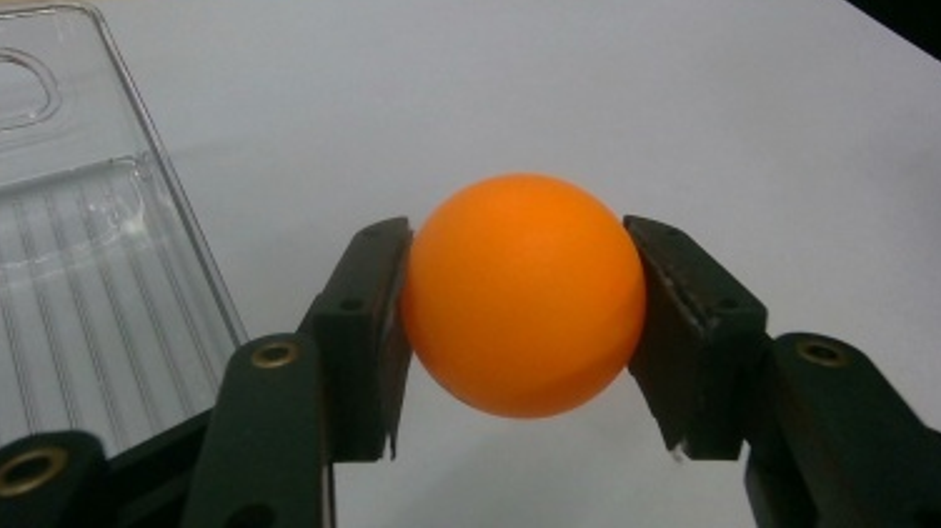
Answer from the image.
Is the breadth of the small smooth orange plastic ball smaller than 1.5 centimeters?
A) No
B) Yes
A
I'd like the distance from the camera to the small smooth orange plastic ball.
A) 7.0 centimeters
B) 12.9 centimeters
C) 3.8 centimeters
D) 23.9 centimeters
A
